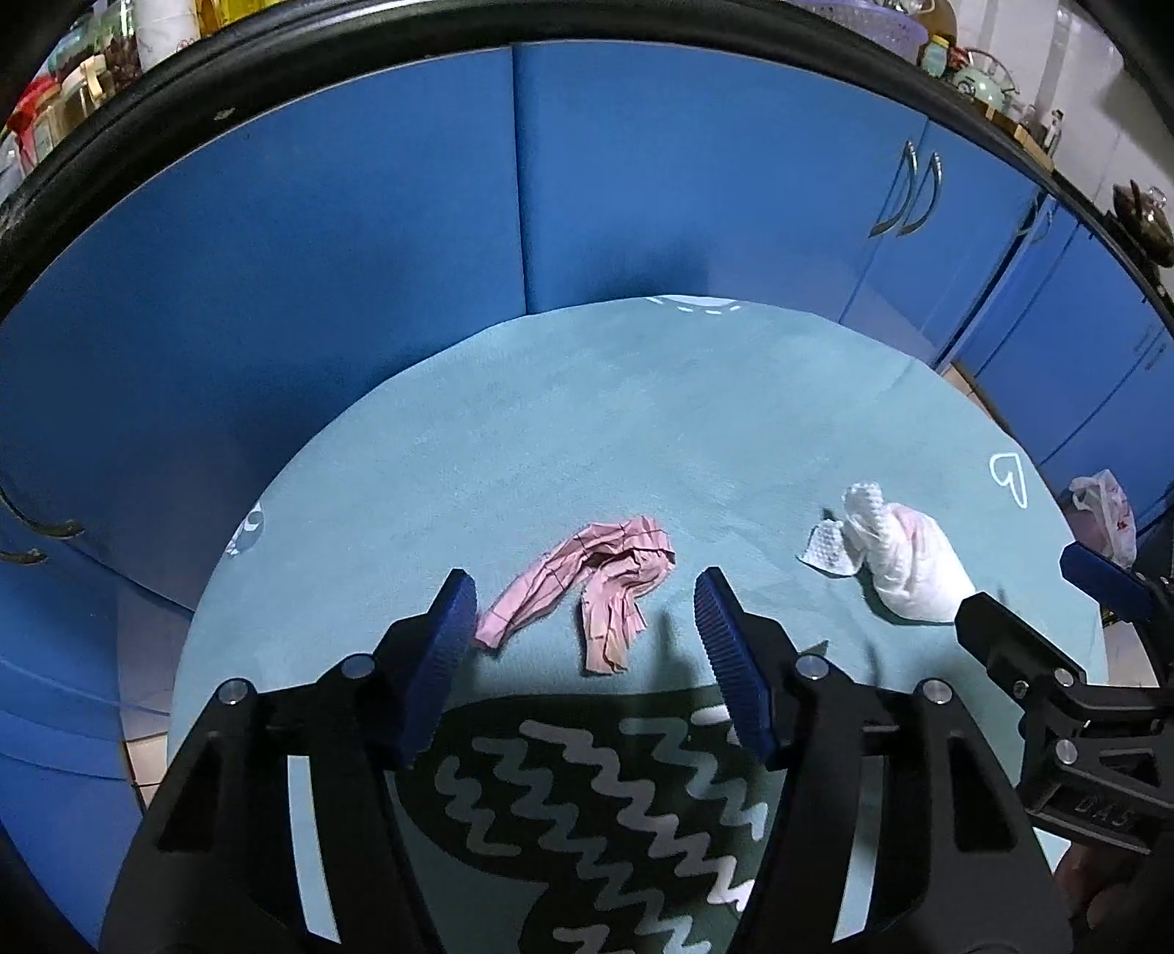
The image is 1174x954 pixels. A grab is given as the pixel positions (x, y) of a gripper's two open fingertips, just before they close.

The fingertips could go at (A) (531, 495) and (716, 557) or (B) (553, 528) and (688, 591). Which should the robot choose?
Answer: B

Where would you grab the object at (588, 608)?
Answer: [[478, 682], [663, 521]]

